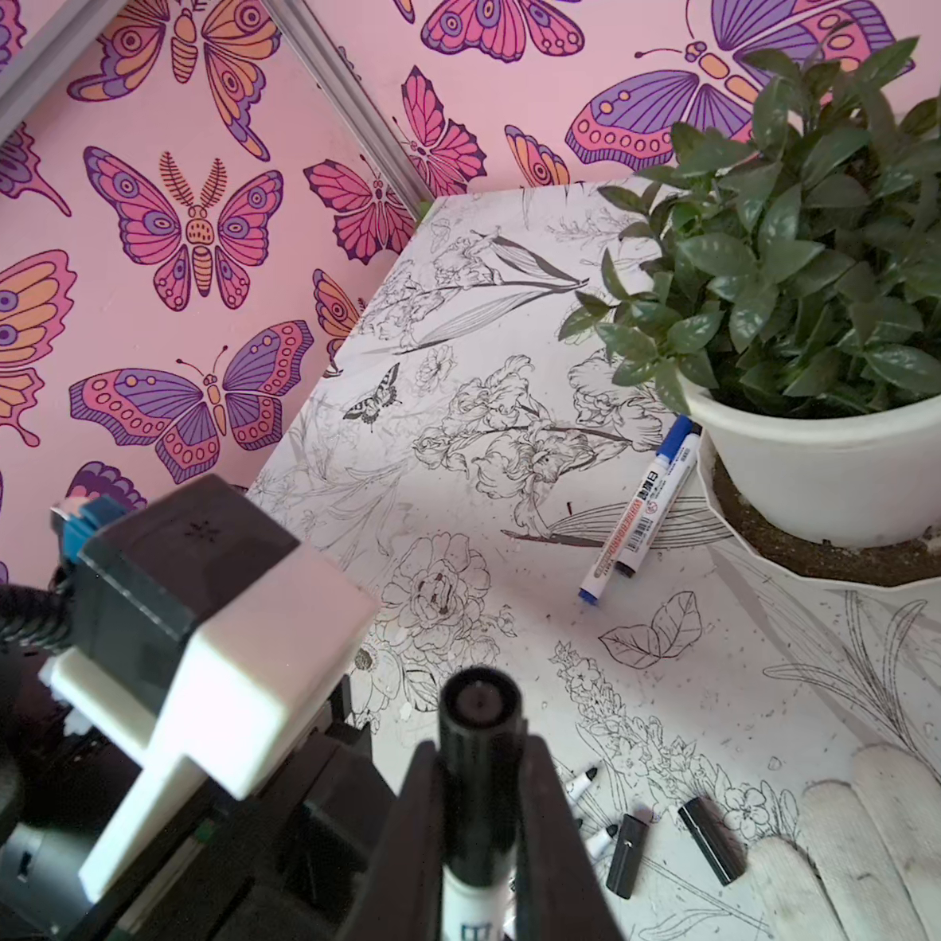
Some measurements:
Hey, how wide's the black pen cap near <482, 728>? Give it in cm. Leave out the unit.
1.1
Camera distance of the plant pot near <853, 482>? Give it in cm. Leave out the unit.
23.5
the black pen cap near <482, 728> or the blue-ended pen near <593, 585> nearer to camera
black pen cap
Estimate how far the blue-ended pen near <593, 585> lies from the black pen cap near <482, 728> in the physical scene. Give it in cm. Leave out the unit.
29.4
